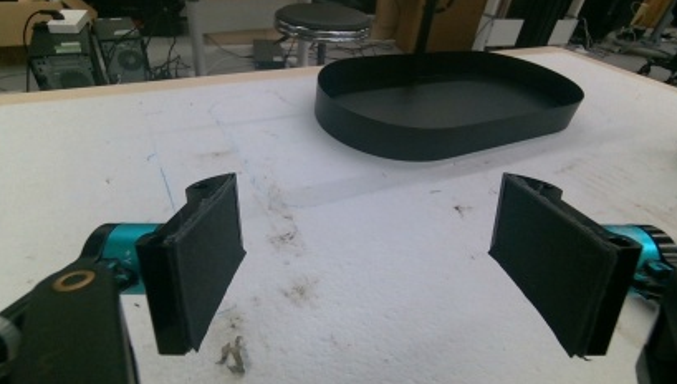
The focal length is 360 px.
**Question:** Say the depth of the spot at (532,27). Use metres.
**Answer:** ~1.354 m.

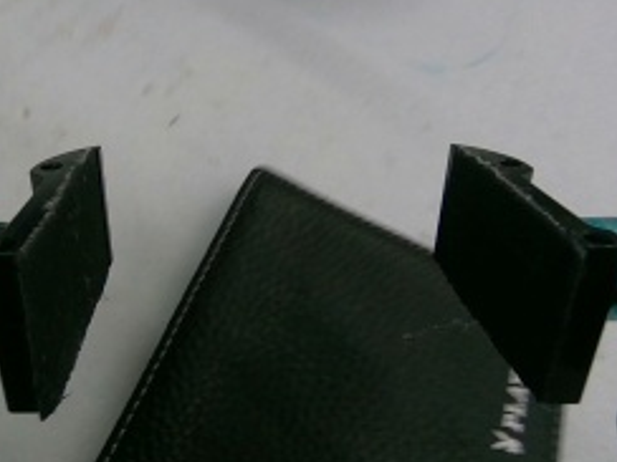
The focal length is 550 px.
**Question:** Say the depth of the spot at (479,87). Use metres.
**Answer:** ~0.206 m.

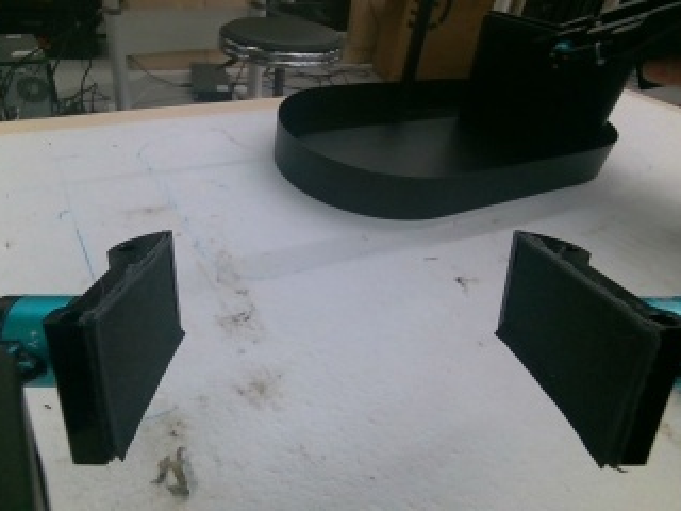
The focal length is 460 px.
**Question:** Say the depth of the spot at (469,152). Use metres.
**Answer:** ~0.393 m.

